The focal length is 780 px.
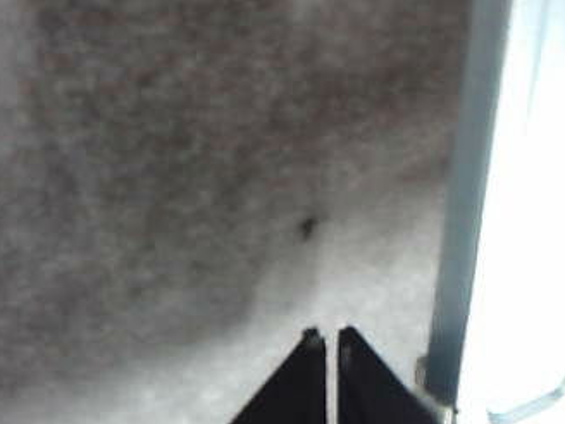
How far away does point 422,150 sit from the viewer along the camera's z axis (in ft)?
0.474

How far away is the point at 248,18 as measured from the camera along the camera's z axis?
0.378ft

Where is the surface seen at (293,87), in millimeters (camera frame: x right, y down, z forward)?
(2, -20, 124)

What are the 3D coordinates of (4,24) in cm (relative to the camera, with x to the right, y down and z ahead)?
(-3.4, -2.3, 9.8)

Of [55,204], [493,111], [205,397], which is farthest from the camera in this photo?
[205,397]

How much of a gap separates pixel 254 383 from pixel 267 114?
0.049m

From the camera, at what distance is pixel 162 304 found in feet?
0.406

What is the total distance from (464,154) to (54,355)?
6.6 cm

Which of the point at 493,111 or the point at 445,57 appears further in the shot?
the point at 445,57

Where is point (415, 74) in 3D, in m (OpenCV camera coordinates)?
(0.024, -0.025, 0.138)

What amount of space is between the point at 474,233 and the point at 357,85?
46 mm

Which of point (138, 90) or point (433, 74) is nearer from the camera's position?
point (138, 90)

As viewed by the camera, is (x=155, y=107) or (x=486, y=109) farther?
(x=155, y=107)

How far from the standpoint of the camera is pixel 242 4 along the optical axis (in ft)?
0.374

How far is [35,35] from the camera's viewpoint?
0.100 meters

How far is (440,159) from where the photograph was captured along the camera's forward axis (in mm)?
147

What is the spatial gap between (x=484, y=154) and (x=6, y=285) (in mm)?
66

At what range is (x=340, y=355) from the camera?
0.361ft

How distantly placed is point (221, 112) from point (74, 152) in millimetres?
22

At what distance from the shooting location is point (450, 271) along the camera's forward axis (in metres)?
0.097

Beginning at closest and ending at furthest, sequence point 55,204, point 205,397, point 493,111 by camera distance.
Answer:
point 493,111 < point 55,204 < point 205,397

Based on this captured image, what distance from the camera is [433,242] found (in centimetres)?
15.4
